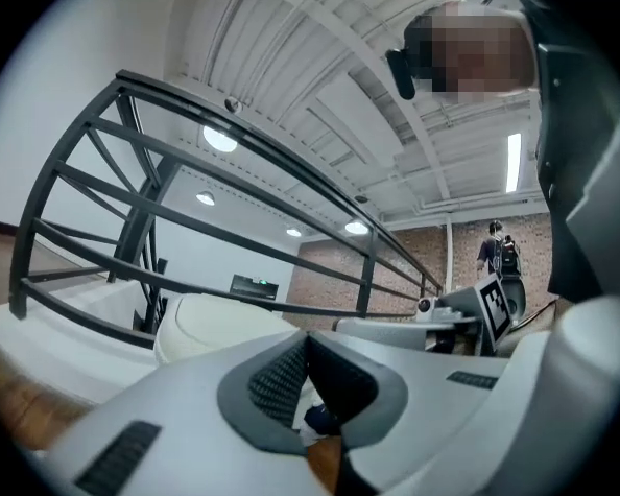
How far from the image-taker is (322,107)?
2182 millimetres

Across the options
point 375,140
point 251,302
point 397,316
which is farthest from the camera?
point 375,140

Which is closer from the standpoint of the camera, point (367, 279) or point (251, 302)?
point (251, 302)

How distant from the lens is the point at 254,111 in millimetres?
2707

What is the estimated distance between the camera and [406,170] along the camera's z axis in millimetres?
3339

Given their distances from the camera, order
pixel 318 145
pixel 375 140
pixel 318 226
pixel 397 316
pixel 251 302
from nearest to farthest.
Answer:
pixel 251 302
pixel 318 226
pixel 397 316
pixel 375 140
pixel 318 145

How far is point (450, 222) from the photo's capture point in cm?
357.0

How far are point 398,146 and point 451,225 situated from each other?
287.6cm

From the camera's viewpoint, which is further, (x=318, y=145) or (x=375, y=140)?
(x=318, y=145)

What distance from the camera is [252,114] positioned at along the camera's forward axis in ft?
8.853

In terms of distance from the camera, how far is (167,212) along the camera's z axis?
0.403 metres

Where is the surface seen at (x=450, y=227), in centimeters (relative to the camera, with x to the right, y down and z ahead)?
(392.4, -60.7, 354.0)

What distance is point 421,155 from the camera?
278.9cm

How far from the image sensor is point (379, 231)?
1.222 meters

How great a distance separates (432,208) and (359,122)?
320.1 cm

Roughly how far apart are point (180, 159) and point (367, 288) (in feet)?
4.163

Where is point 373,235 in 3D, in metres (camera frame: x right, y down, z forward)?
(0.493, -0.099, 1.180)

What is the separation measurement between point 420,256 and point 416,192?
1.862 metres

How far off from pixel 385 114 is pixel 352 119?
75.8 centimetres

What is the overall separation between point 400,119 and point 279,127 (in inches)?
100.97

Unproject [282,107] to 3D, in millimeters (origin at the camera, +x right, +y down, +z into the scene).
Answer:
(-563, -2909, 2598)

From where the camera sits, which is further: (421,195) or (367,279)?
(421,195)

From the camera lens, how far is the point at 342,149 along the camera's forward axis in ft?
11.241
